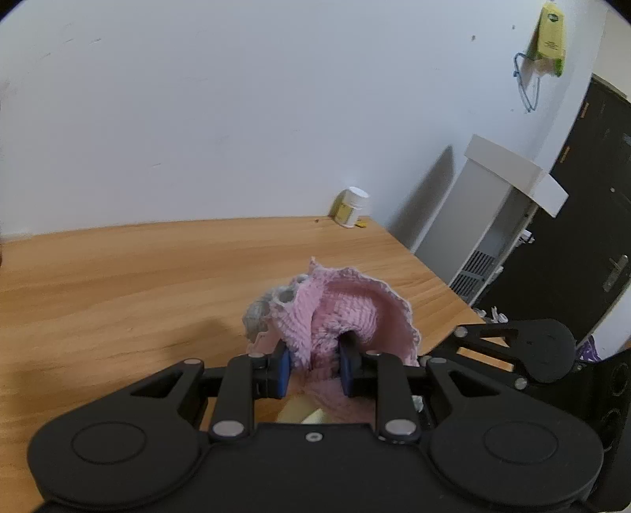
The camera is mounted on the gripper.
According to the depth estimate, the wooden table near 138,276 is 27 centimeters from the camera.
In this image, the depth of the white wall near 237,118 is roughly 32 centimeters.
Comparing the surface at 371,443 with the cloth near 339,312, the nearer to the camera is the surface at 371,443.
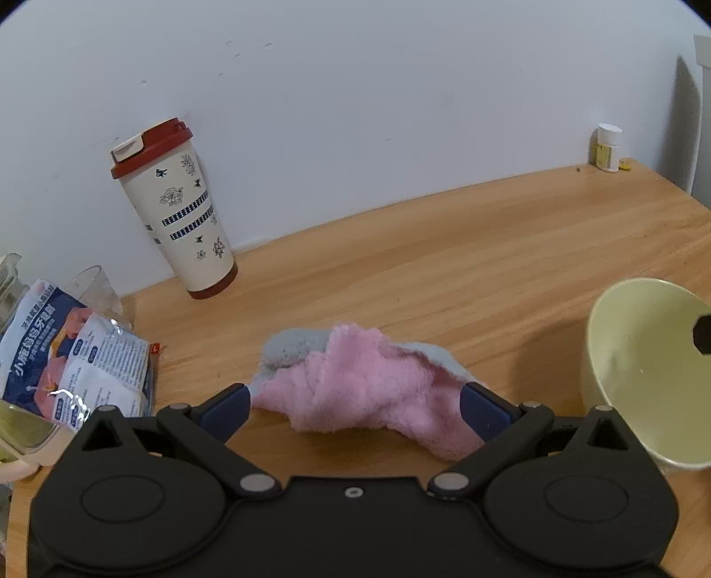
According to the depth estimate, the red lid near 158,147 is 23 centimeters from the camera.
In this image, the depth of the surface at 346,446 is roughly 19 centimeters.
